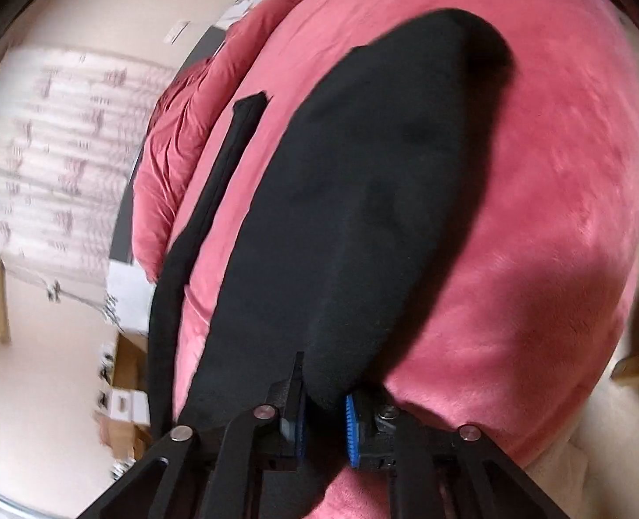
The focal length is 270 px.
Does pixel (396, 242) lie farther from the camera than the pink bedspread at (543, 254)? yes
